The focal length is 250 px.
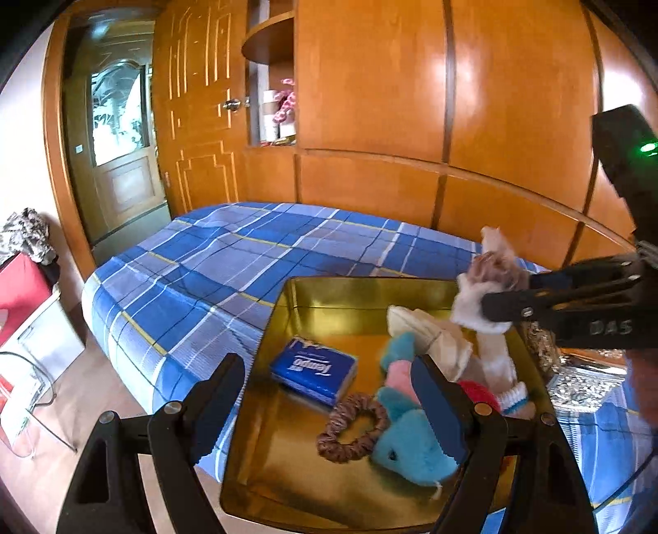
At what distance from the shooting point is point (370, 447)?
7.03 inches

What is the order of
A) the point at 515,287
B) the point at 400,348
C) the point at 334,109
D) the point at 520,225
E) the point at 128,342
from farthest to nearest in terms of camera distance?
the point at 334,109
the point at 520,225
the point at 128,342
the point at 400,348
the point at 515,287

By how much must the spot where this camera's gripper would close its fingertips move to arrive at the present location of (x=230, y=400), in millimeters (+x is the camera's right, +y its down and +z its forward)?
(-38, 10, -43)

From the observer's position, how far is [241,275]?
1.358 feet

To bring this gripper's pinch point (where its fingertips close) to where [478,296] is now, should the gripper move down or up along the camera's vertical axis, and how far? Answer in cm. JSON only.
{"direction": "up", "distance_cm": 2.9}

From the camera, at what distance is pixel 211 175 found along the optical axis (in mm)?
1259

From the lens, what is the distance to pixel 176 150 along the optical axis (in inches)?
49.85

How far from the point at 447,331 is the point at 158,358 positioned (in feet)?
1.13

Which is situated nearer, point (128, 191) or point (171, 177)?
point (171, 177)

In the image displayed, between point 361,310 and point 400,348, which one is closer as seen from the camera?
point 400,348

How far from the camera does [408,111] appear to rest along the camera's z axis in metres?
0.44

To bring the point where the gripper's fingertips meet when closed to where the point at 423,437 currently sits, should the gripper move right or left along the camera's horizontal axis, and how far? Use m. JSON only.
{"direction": "right", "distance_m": 0.063}

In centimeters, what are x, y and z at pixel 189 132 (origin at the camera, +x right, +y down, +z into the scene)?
(-82.6, -93.8, 114.6)

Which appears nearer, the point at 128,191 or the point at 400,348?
the point at 400,348

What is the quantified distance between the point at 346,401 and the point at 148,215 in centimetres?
351.1

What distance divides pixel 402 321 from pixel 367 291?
76 mm

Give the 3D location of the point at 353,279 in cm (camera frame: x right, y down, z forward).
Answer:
(3.3, -1.0, 31.6)

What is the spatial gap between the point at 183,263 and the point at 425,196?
1.819 feet

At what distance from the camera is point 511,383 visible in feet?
0.59

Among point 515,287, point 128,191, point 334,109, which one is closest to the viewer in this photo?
point 515,287

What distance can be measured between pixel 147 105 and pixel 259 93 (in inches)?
108.64

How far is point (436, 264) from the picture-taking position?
0.43 metres

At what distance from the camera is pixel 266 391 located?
0.753ft

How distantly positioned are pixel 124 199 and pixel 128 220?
0.29 meters

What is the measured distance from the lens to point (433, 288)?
0.32 meters

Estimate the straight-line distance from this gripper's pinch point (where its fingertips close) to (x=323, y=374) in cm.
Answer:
10.1

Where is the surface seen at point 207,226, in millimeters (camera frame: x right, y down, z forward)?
(-308, -157, 591)
